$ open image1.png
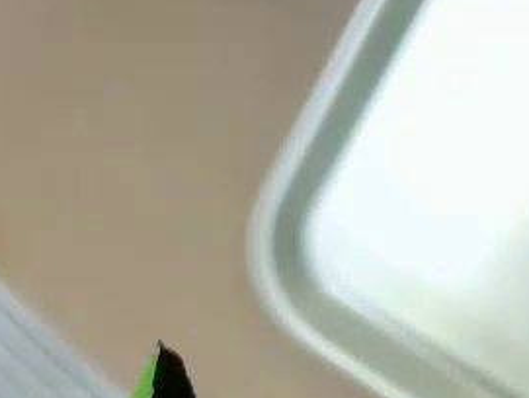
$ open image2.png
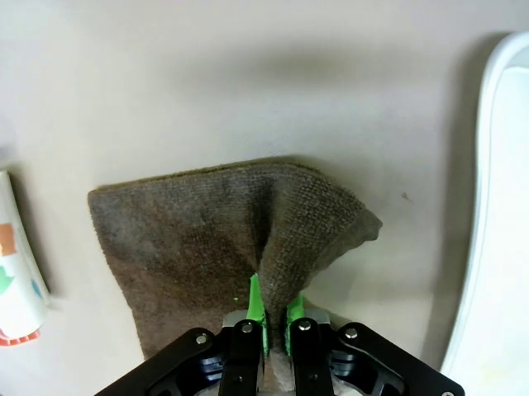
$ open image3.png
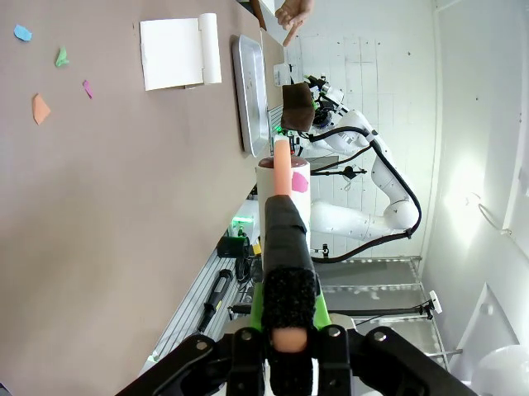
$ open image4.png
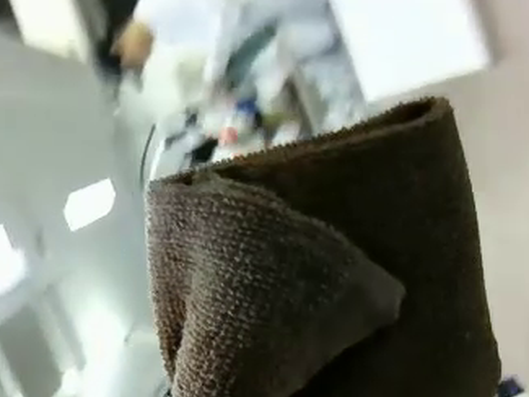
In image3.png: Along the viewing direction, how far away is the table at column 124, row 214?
Approximately 33.6 cm

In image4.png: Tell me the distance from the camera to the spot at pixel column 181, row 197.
Approximately 12.6 cm

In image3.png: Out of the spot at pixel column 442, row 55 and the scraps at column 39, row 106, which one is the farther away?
The spot at pixel column 442, row 55

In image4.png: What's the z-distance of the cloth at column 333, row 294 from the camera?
Approximately 12.2 cm

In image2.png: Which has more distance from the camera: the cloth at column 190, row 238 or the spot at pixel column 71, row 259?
The spot at pixel column 71, row 259

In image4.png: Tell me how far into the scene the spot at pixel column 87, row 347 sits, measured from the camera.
Approximately 369.2 cm

